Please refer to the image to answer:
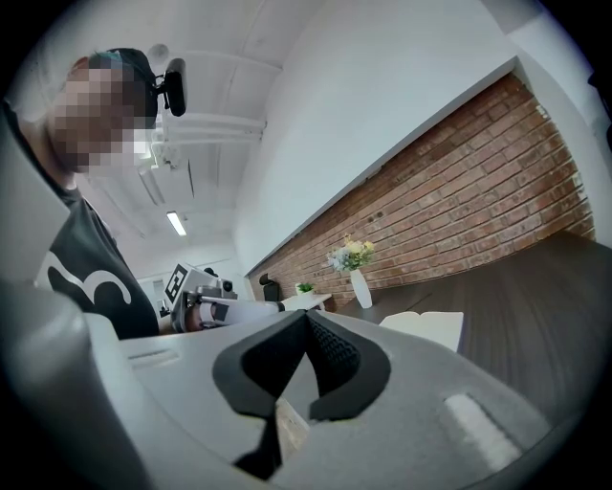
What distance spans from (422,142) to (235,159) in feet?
8.358

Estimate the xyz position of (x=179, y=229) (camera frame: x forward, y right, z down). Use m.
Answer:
(2.974, -3.220, -0.305)

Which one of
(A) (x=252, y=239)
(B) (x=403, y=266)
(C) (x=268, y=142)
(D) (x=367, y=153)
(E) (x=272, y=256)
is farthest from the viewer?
(A) (x=252, y=239)

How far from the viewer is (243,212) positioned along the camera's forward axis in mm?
2881

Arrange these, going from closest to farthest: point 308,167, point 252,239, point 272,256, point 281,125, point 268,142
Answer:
point 308,167
point 281,125
point 268,142
point 272,256
point 252,239

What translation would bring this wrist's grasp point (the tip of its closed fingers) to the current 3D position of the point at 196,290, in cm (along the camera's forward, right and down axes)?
(5.7, -14.2, 1.4)

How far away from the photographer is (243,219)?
115.93 inches

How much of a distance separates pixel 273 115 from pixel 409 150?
1.497 metres

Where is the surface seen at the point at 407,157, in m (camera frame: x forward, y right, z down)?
(0.599, 0.525, -0.435)

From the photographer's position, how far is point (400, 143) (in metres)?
0.518

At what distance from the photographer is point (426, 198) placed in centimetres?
57.7

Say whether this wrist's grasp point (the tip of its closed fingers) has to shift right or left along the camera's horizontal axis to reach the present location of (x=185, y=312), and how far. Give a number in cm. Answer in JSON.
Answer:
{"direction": "left", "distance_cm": 14.9}

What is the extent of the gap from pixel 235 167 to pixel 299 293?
2383 millimetres

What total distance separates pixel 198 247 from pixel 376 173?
507.8cm

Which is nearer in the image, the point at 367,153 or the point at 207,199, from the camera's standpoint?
the point at 367,153

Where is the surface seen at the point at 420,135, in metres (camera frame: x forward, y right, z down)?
(0.479, 0.529, -0.492)

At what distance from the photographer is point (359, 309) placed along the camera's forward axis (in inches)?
27.82

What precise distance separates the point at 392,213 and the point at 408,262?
29.0 cm

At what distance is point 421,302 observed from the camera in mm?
474

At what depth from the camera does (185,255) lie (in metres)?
3.746

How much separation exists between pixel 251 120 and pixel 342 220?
5.206ft

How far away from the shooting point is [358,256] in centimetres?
69.0

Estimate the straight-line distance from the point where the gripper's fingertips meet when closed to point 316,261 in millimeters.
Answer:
1315

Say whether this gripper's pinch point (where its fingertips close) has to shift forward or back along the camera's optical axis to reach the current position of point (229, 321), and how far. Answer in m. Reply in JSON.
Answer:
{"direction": "forward", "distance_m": 0.035}

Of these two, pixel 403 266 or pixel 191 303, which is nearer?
pixel 191 303

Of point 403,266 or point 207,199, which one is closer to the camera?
point 403,266

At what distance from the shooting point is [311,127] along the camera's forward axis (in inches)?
36.07
